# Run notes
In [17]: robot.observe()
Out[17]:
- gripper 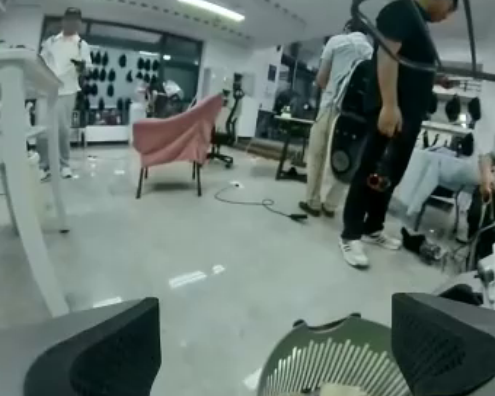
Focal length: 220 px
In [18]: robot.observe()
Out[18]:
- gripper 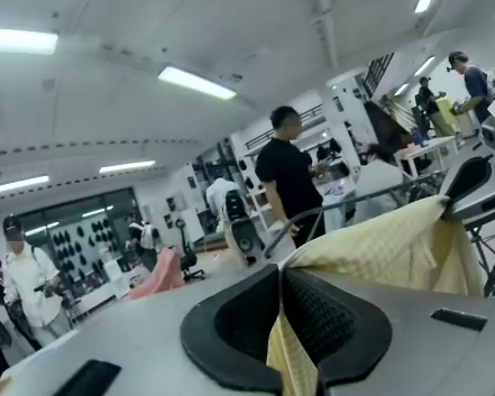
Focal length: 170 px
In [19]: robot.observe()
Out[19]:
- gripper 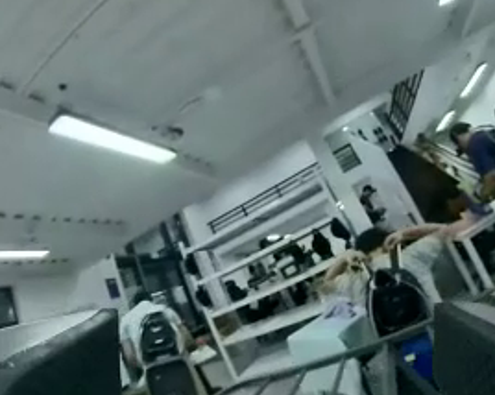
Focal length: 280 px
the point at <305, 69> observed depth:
2.713m.
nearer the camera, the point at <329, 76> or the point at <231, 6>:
The point at <231, 6>.
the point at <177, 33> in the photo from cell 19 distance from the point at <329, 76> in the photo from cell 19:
1.902m.
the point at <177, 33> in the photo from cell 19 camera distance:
1.804m.
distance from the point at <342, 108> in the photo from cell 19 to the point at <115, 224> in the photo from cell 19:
3.897m.
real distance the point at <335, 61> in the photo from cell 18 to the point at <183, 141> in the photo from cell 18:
3.771m.
